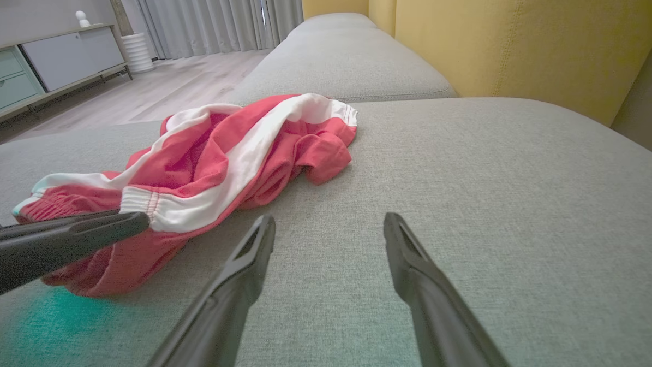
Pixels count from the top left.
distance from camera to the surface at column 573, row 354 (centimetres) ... 13
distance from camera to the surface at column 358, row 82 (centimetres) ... 63
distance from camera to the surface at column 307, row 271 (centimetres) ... 18
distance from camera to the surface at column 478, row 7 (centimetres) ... 58
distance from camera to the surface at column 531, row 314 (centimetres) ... 14
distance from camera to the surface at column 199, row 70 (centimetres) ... 268
